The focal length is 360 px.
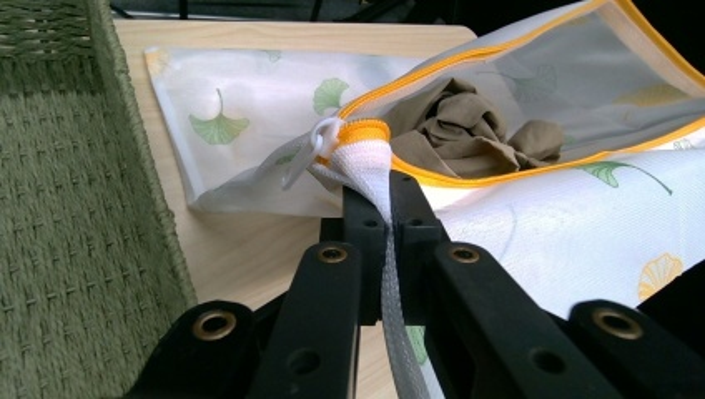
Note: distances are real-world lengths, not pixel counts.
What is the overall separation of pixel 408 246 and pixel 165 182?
26.6 centimetres

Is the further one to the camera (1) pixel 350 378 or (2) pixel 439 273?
(2) pixel 439 273

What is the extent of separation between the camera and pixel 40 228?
0.791 feet

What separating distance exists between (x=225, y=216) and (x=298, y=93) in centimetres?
15.9

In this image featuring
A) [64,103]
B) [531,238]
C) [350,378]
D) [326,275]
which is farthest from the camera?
[64,103]

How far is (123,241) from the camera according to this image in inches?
10.17

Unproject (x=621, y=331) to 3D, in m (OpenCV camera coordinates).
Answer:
(0.043, 0.021, 0.057)

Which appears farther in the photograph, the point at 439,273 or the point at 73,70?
the point at 73,70

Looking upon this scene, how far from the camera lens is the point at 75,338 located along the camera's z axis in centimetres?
22.7

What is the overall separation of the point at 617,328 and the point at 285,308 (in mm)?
56

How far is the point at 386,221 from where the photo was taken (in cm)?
9.4

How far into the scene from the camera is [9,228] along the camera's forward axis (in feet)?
0.766

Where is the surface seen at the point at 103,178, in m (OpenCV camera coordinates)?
(-0.186, -0.016, 0.267)

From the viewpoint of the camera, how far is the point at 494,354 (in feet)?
0.170

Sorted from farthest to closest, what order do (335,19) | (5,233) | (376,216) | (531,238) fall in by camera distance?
1. (335,19)
2. (5,233)
3. (531,238)
4. (376,216)

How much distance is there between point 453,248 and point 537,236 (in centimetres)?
11.5

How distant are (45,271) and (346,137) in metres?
0.239

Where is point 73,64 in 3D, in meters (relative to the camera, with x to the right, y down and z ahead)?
(-0.224, -0.109, 0.287)

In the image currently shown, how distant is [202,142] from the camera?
317 millimetres

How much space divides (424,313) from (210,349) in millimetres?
48

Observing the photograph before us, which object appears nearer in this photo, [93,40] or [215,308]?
[215,308]

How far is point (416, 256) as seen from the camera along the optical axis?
0.086 metres

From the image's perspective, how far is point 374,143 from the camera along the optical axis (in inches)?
4.61
